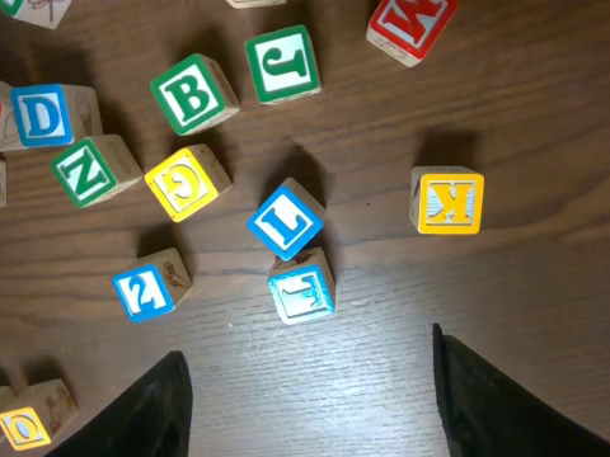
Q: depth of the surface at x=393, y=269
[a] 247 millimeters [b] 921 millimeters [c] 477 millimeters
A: a
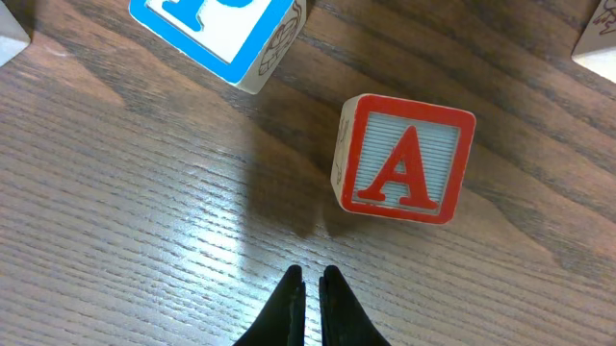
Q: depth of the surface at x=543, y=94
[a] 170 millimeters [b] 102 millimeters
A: b
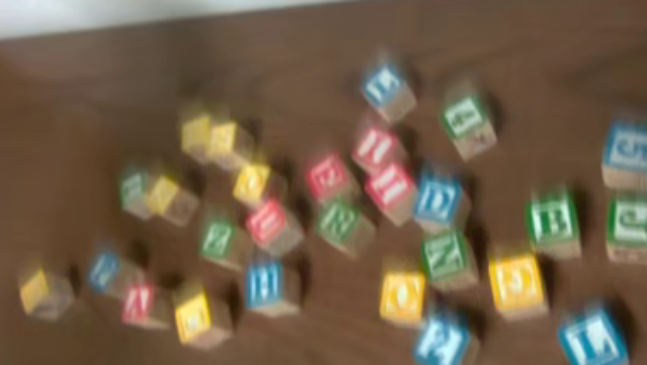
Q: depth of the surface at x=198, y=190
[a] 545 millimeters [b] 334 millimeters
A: a
